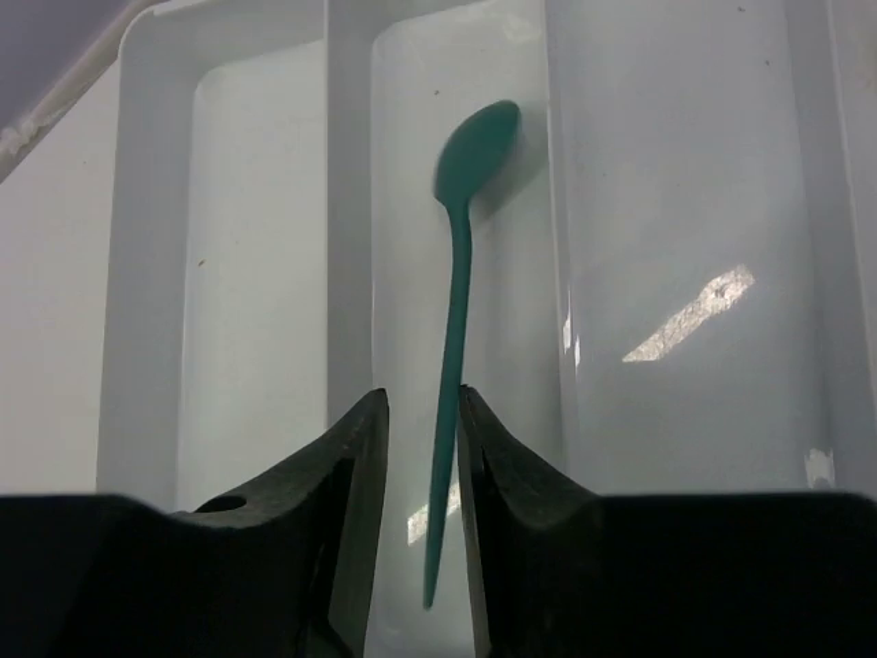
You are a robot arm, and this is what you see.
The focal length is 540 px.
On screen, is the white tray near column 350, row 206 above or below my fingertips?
above
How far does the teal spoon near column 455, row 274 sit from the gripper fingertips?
2.6 in
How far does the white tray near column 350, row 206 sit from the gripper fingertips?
3.9 in
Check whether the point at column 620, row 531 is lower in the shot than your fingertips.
yes
